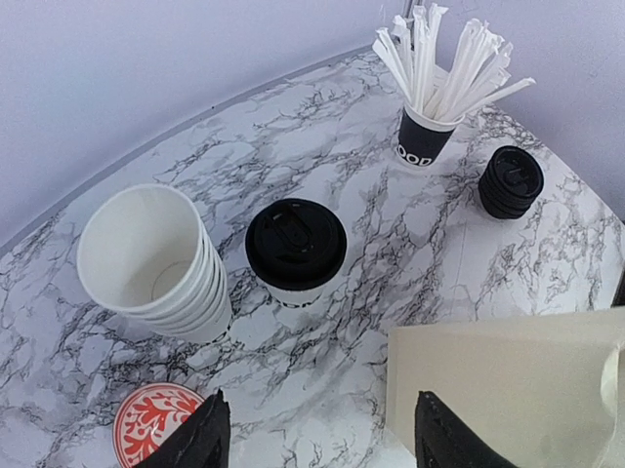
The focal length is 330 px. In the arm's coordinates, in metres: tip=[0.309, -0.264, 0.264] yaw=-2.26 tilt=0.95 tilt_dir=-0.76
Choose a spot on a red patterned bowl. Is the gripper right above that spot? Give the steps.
Red patterned bowl: pixel (154, 409)
Where the gripper would land: (300, 410)
Offset right in the picture ≈ -0.151 m
Offset up in the picture ≈ -0.012 m
Picture right, in the arm's axes = (cos(yaw), sin(yaw)) = (cos(-2.26), sin(-2.26)) = (-0.636, -0.772)
Picture up, in the arm's axes = (-sin(yaw), cos(yaw)) = (0.772, -0.636)
Move = offset right * picture right + offset up * picture up = -0.151 * (-0.636, -0.772) + (-0.012) * (0.772, -0.636) = (0.087, 0.124) m
Goal = tip + move = (0.309, -0.264) + (0.087, 0.124) = (0.396, -0.140) m
Distance to move = sqrt(0.087^2 + 0.124^2) = 0.151 m
Lined up (within 0.02 m)? 0.151 >= 0.02, so no
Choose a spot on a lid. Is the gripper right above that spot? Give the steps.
Lid: pixel (296, 239)
Where the gripper would land: (300, 410)
Offset right in the picture ≈ -0.009 m
Offset up in the picture ≈ 0.139 m
Picture right, in the arm's axes = (cos(yaw), sin(yaw)) = (cos(-2.26), sin(-2.26)) = (-0.636, -0.772)
Picture up, in the arm's axes = (-sin(yaw), cos(yaw)) = (0.772, -0.636)
Move = offset right * picture right + offset up * picture up = -0.009 * (-0.636, -0.772) + 0.139 * (0.772, -0.636) = (0.113, -0.081) m
Goal = tip + move = (0.309, -0.264) + (0.113, -0.081) = (0.422, -0.345) m
Distance to move = sqrt(0.113^2 + (-0.081)^2) = 0.139 m
Lined up (within 0.02 m)? 0.139 >= 0.02, so no
